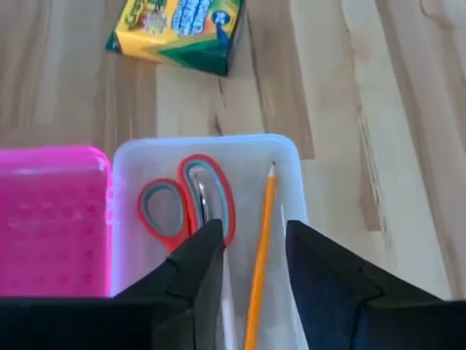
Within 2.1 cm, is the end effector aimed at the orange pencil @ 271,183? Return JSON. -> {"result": false}
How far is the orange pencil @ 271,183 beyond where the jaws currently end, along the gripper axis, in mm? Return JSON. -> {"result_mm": 139}
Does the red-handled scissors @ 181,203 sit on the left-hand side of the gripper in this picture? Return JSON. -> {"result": true}
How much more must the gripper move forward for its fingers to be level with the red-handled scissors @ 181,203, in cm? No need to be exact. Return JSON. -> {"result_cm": 13}
